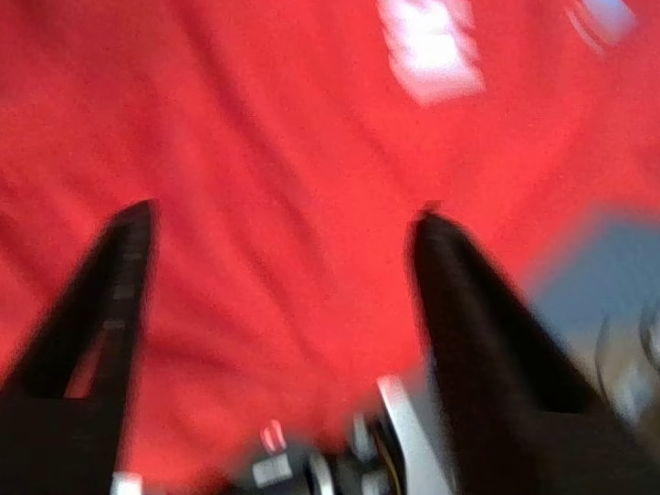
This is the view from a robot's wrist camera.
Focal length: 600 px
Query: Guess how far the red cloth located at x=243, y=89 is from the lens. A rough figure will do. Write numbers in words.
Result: eighteen centimetres
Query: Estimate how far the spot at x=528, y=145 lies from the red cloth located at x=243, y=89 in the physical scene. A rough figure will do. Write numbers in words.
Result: twelve centimetres
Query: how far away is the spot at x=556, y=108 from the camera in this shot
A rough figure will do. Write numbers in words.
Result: twenty-four centimetres
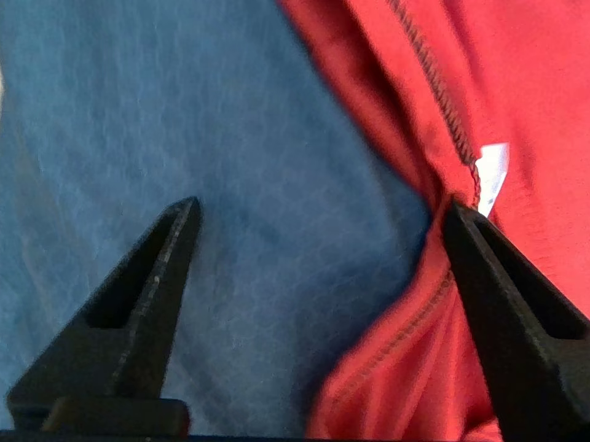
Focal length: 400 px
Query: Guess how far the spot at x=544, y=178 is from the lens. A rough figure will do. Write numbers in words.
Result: fourteen centimetres
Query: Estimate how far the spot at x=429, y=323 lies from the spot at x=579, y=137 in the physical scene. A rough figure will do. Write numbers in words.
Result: nine centimetres
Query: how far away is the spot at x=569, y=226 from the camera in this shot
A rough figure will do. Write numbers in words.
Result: fifteen centimetres
